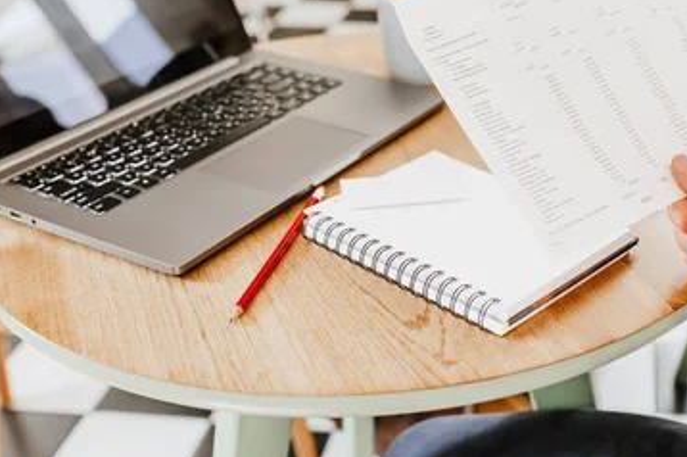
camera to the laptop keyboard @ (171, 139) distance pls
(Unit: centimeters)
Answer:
116.5 cm
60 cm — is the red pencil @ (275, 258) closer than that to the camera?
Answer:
No
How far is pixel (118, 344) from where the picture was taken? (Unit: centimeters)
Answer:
95.0 cm
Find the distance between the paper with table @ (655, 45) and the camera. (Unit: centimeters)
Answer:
95.0 cm
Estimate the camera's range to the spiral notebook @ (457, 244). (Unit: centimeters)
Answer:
101.7 cm
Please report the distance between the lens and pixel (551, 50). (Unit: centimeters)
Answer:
93.4 cm
